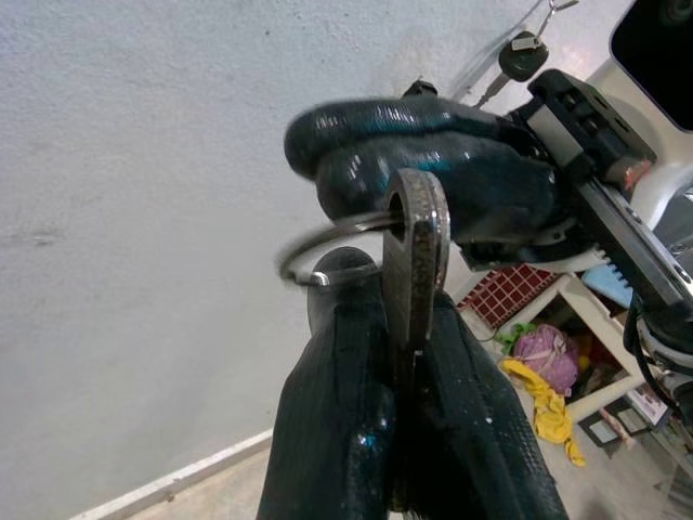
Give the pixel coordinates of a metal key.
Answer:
(418, 249)

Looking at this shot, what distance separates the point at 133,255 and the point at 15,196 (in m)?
0.088

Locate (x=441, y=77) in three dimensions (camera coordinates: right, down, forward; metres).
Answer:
(0.077, -0.155, 0.373)

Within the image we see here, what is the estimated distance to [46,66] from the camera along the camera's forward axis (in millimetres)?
195

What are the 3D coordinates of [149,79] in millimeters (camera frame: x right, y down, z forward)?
(-104, -94, 226)

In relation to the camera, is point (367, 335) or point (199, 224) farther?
point (199, 224)

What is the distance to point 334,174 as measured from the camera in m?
0.081

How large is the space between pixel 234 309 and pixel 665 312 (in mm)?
383

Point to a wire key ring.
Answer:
(315, 243)

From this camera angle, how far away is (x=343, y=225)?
0.261ft

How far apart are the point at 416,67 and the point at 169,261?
0.244 m

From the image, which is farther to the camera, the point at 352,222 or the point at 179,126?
the point at 179,126

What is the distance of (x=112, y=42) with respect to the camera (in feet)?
0.668

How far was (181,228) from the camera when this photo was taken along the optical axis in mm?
317

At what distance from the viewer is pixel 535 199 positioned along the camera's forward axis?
11.5cm

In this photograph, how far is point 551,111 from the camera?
12.8 centimetres

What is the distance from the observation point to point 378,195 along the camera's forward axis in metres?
0.079

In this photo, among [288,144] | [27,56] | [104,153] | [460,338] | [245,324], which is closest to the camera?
[460,338]

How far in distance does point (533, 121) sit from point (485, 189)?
4.7 cm
